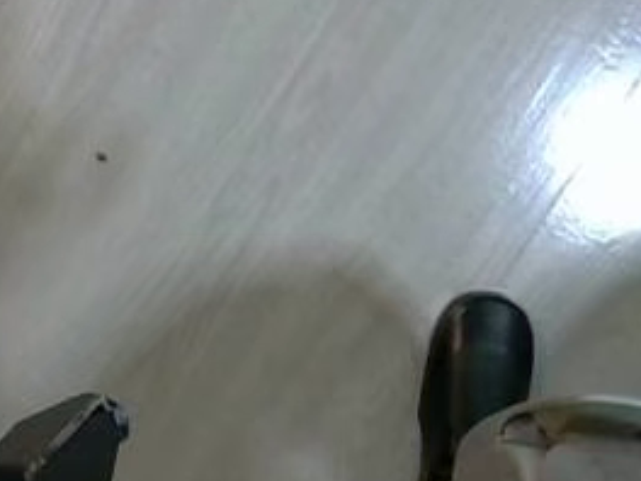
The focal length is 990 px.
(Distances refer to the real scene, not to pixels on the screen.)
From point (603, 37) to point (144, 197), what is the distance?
317 millimetres

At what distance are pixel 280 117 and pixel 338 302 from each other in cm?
12.8

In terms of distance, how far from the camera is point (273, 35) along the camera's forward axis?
648 millimetres

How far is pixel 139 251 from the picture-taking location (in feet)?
2.18

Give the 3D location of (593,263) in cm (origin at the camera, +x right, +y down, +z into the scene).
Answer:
(18.3, 1.5, 66.1)

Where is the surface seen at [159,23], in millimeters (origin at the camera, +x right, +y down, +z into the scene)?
(-105, -141, 651)

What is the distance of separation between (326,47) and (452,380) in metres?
0.23

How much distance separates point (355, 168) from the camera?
65.5cm

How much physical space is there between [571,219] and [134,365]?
308mm

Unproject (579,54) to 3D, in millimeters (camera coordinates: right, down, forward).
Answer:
(167, -120, 641)

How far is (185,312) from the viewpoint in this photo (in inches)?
26.22

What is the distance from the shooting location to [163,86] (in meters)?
0.65

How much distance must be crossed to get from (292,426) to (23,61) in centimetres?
30.1

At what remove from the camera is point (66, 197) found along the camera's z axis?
2.175ft

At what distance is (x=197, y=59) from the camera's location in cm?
65.2

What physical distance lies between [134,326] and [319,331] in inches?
4.89

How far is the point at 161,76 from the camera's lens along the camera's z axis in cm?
65.3

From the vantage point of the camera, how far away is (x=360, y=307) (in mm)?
664
